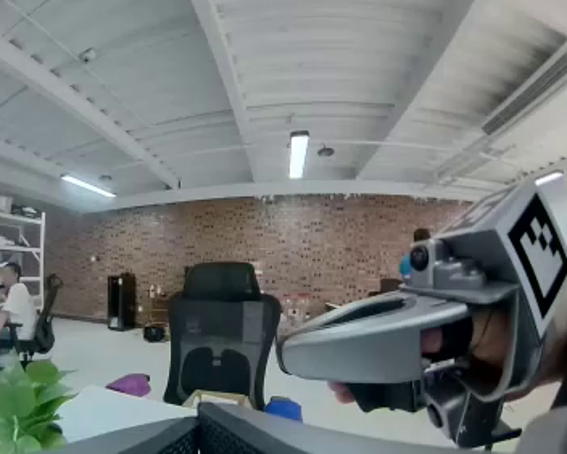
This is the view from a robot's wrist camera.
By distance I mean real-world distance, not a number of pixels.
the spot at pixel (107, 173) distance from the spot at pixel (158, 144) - 1.31 metres.
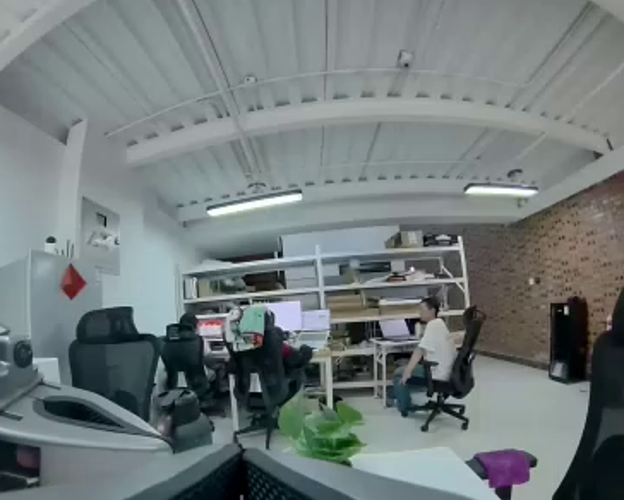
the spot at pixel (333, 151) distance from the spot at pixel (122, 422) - 3.22 metres.
